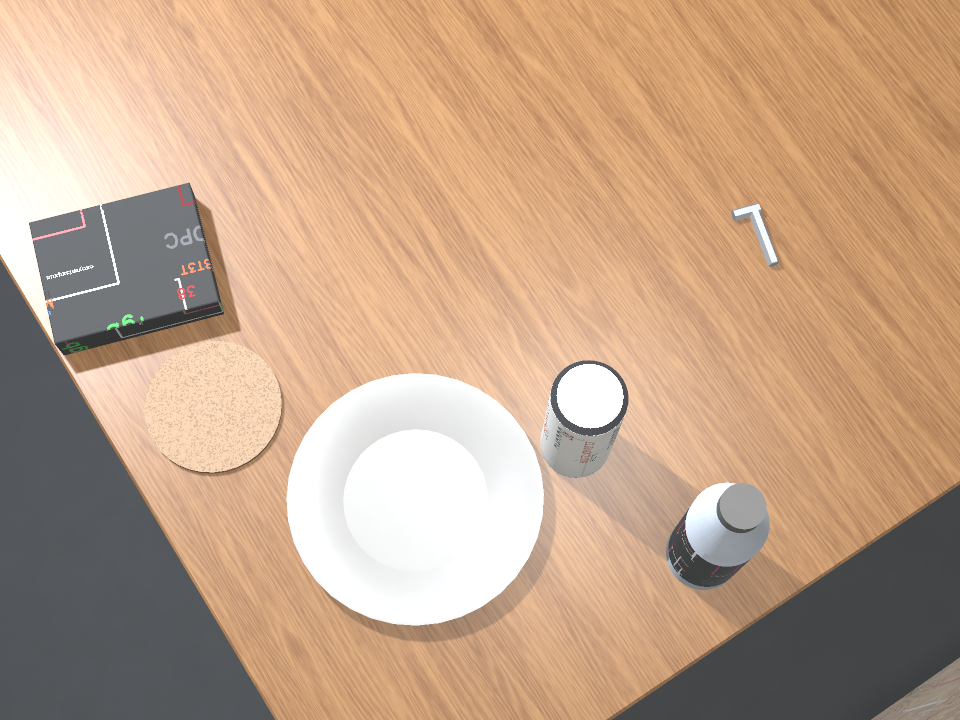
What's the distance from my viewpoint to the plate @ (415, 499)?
1.152 m
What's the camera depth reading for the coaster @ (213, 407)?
1.171 m
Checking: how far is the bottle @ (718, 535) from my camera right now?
1.010 m
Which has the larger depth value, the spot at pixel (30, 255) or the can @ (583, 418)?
the spot at pixel (30, 255)
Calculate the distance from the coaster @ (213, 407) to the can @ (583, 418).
0.302 m
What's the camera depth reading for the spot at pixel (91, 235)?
1.182 m
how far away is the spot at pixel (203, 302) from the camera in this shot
1.168 m
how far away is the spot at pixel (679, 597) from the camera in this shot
1.138 m
